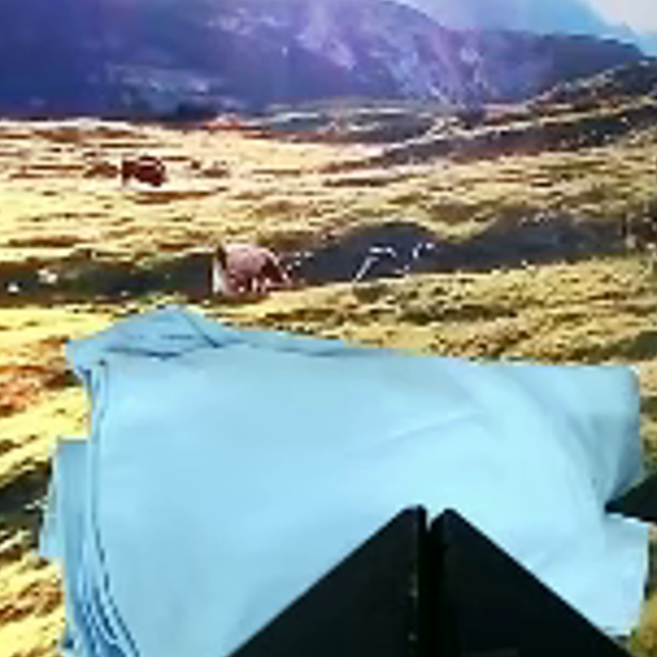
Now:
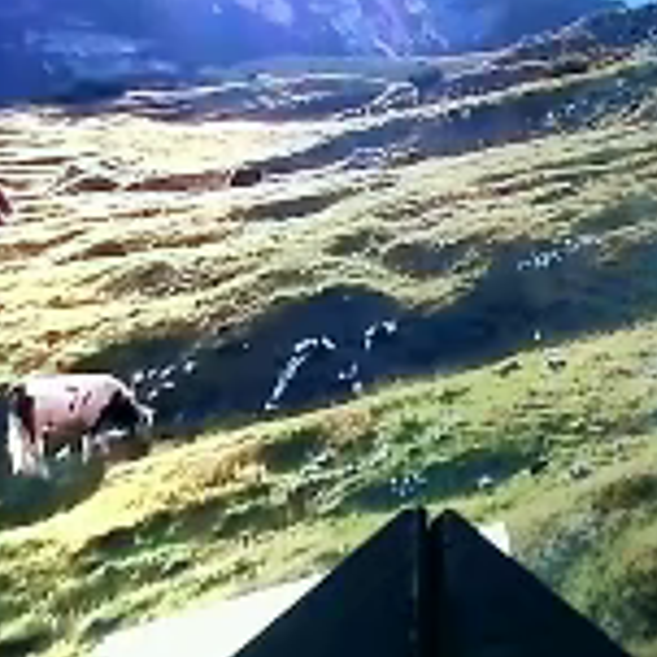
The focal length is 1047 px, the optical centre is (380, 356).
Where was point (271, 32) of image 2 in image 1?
[334, 74]
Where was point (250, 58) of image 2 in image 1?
[313, 97]
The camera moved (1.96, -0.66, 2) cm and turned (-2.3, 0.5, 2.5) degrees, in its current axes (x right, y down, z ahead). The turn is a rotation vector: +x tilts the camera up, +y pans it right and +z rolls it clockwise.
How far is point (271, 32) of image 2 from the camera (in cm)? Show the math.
Same point in image 1: (334, 74)
Lens distortion: small
With the camera's turn undone = (334, 74) rotated by (2.3, -0.5, -2.5) degrees = (311, 31)
Shift in x = 311 − 271 = 40 px
Pixels from centre = 311 − 380 = -69 px
Depth = (focal length × move right − pixels from centre × move ahead) / shift = (1047 × 1.96 − (-69) × 2) / 40 = (2052.12 − (-138)) / 40 = 2190.12 / 40 = 54.8 cm
